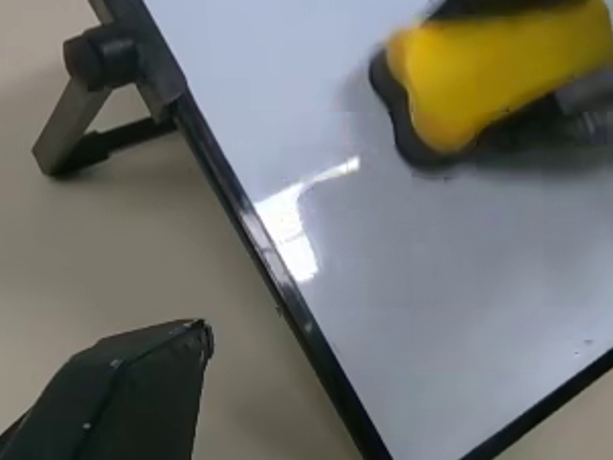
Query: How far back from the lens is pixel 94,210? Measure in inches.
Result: 9.5
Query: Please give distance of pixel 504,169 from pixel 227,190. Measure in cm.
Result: 7.2
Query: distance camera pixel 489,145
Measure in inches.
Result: 7.9
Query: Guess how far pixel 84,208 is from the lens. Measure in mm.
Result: 240
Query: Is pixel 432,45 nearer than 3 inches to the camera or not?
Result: nope
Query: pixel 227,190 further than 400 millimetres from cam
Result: nope
